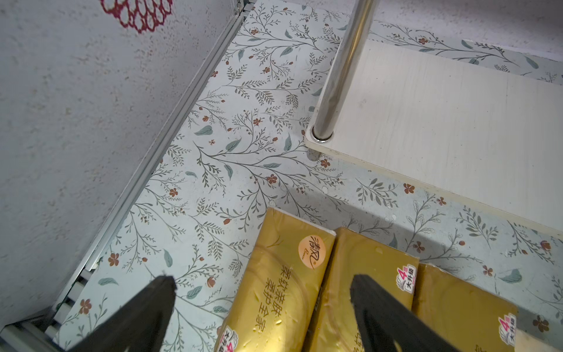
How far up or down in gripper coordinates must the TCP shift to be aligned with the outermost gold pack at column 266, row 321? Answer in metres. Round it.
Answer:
down by 0.12
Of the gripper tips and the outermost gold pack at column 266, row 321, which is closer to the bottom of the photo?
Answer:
the outermost gold pack at column 266, row 321
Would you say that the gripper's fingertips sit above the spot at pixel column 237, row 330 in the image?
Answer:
yes
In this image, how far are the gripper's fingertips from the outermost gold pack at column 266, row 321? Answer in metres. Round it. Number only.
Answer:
0.12
